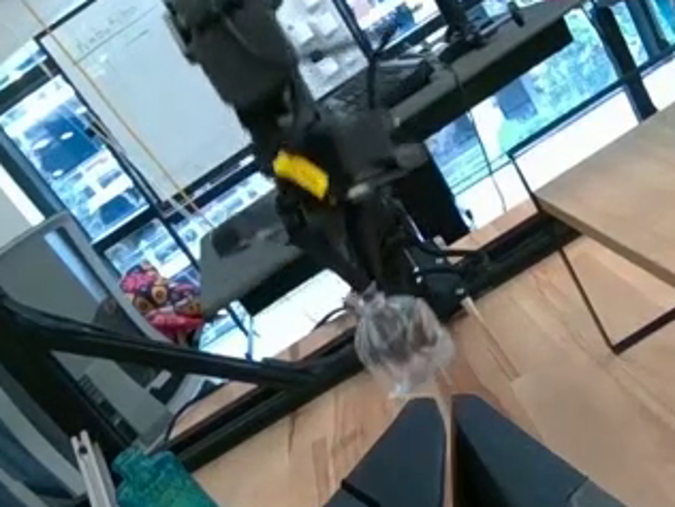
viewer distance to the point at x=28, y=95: 338.6 centimeters
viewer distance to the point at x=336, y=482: 58.4 centimeters
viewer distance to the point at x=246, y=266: 117.7 centimeters
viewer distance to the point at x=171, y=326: 206.5 centimeters
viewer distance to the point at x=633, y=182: 40.1 centimeters
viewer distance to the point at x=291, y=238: 53.2 centimeters
